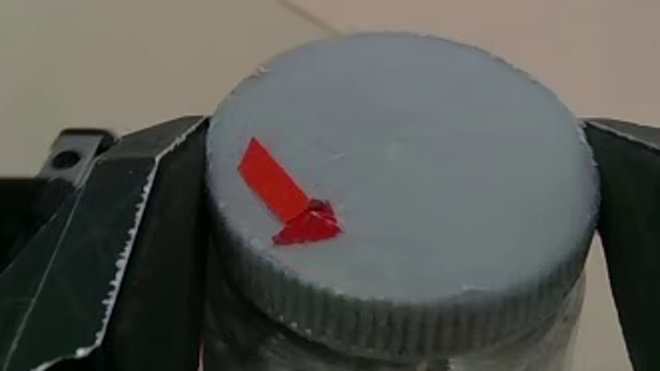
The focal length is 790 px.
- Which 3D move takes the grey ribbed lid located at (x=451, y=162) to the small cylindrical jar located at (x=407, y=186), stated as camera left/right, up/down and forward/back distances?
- left 0.005 m; down 0.002 m; back 0.003 m
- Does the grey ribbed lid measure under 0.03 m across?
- no
